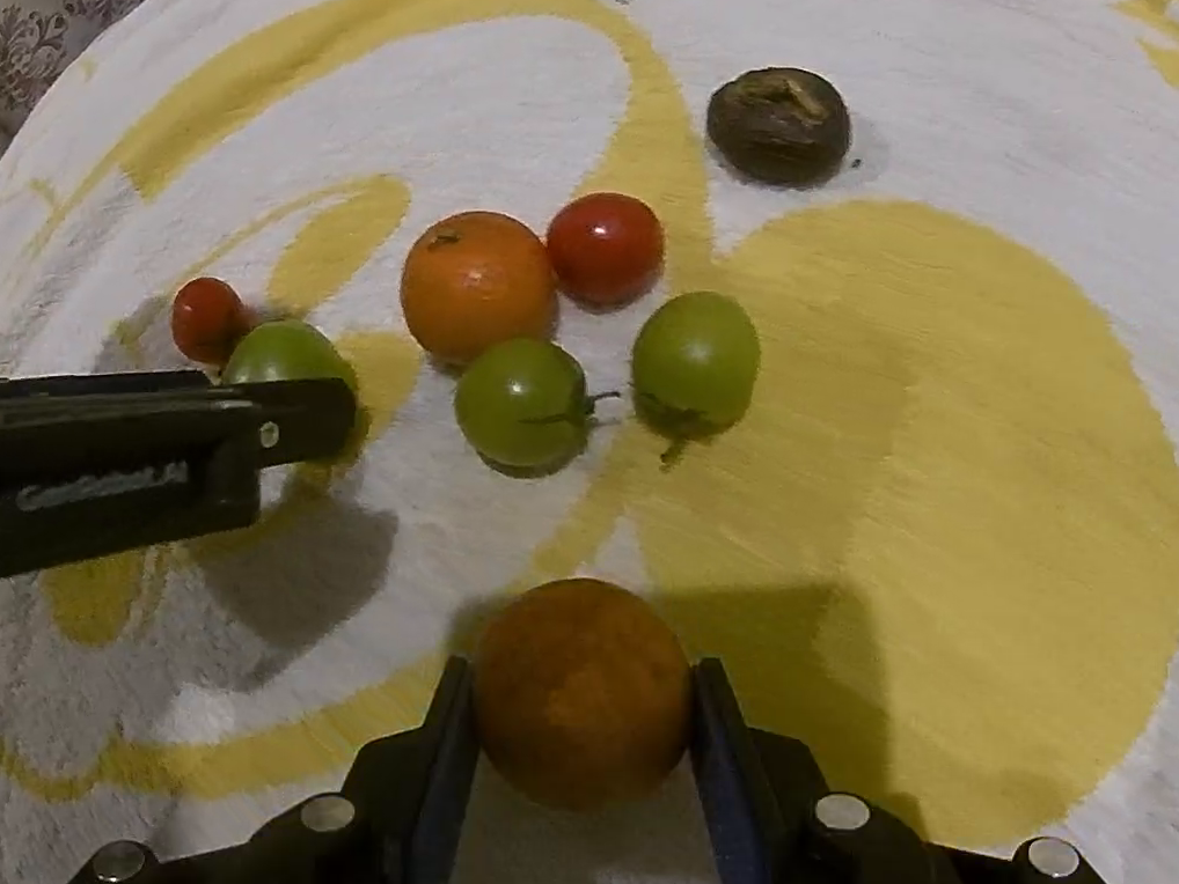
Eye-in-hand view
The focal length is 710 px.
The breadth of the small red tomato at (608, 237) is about 2.7 centimetres.
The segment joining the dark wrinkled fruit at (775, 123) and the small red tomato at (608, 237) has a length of 5.8 centimetres.
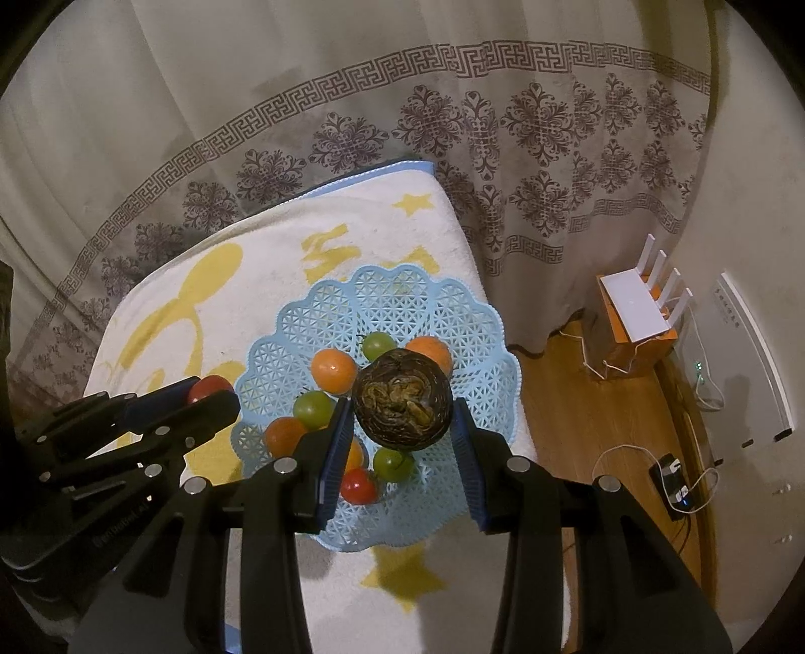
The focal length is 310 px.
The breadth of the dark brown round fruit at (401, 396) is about 3.6 centimetres.
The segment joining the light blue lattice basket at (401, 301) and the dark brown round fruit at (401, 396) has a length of 16.2 centimetres.
